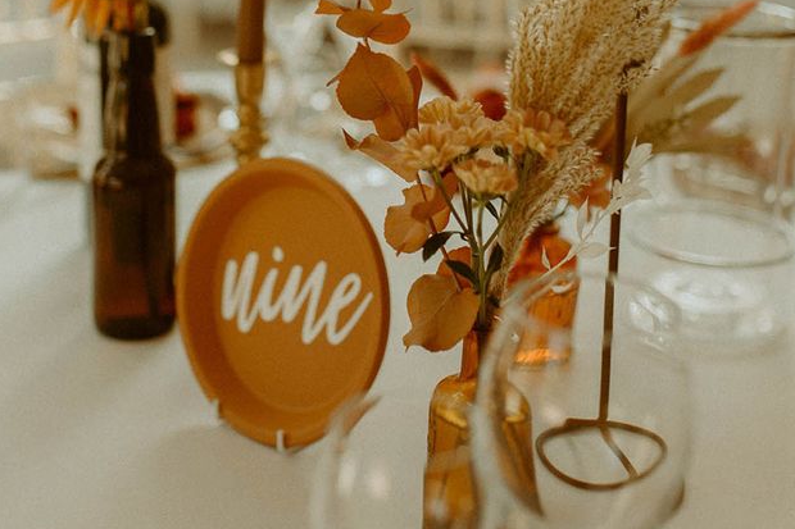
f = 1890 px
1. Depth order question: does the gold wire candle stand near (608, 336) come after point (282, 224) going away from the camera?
no
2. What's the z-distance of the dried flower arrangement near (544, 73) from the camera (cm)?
I'd estimate 112.0cm.
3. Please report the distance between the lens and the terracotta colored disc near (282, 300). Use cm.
The camera is 132.1cm from the terracotta colored disc near (282, 300).
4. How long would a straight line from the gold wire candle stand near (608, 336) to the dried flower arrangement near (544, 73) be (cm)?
Close to 15.9cm.
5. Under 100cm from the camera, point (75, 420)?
no
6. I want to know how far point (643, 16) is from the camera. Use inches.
Looks like 44.2in.
